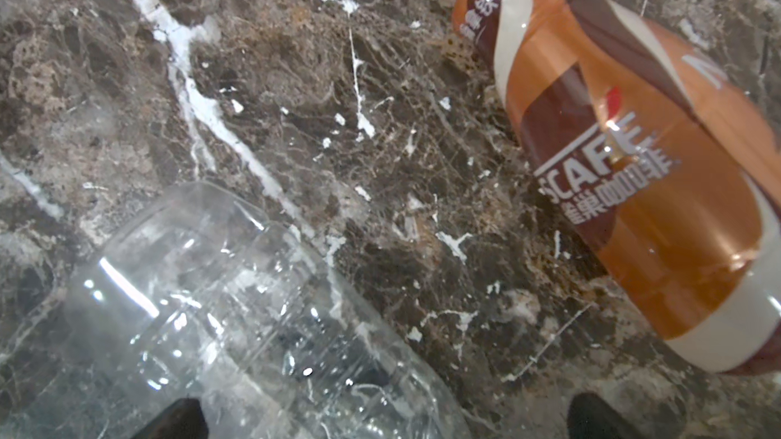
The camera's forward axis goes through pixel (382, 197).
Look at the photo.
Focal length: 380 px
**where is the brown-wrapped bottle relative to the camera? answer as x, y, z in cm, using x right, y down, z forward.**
9.1, 1.6, 9.2

